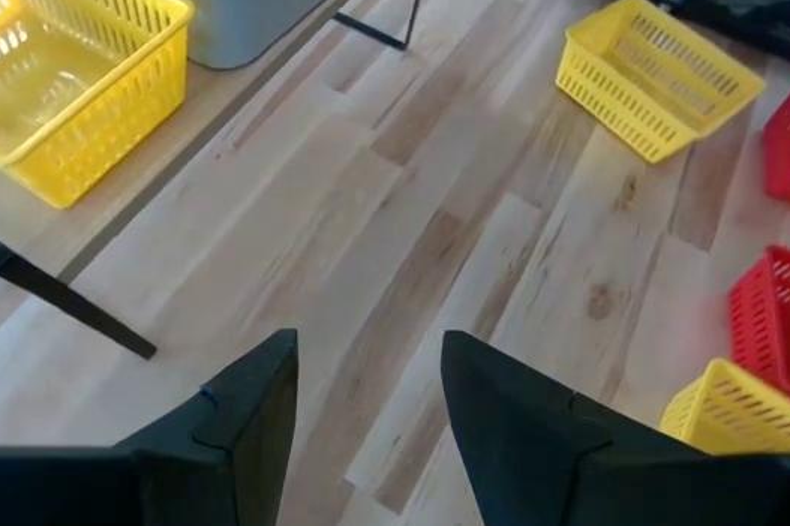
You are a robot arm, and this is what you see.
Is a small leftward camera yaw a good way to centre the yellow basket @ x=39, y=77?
yes

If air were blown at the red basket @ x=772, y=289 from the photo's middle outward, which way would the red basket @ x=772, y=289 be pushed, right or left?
right

